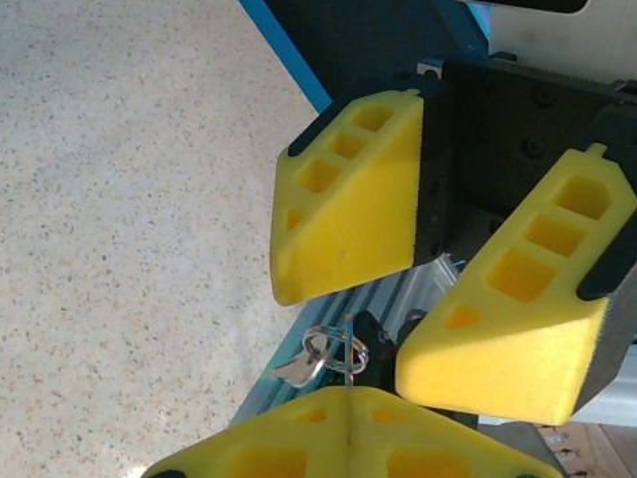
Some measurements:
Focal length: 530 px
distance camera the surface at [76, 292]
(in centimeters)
Roughly 35.4 centimeters from the viewpoint.

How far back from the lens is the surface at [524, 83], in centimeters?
Around 13.6 centimeters.

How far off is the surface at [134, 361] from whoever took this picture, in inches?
Around 14.5 inches.

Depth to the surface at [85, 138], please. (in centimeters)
Around 39.6 centimeters.

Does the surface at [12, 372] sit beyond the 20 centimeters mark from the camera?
yes

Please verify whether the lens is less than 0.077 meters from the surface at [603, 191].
no

